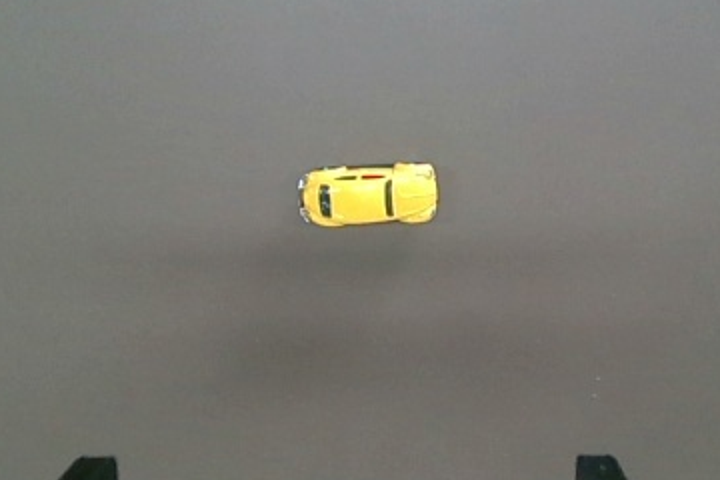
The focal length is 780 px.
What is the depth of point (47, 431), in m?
0.665
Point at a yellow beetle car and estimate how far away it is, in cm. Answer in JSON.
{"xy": [395, 191], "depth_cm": 60.1}
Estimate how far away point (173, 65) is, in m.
0.613
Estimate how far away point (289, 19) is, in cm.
60.7
